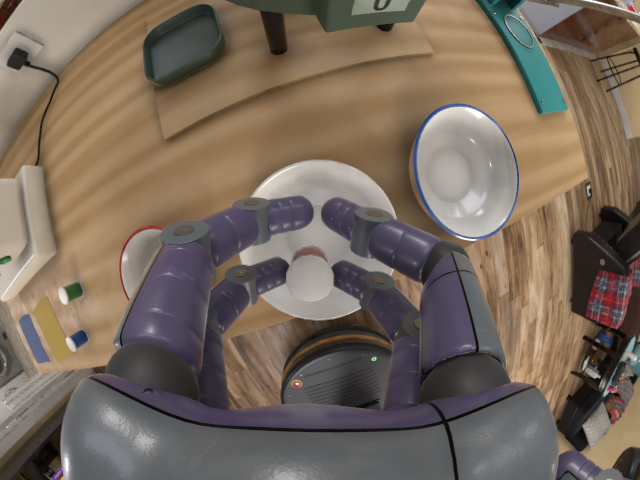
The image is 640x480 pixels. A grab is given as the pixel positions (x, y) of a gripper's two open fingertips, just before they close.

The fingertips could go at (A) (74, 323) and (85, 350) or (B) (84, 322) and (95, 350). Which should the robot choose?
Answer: A

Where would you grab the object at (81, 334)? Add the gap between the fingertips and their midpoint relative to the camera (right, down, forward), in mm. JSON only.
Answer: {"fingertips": [[74, 325], [87, 349]], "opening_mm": 50, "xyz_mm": [-443, 180, 270]}

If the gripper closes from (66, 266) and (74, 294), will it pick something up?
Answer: No

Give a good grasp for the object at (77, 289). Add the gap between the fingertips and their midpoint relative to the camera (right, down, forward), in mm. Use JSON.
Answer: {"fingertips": [[70, 277], [80, 304]], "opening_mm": 50, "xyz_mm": [-415, 86, 258]}

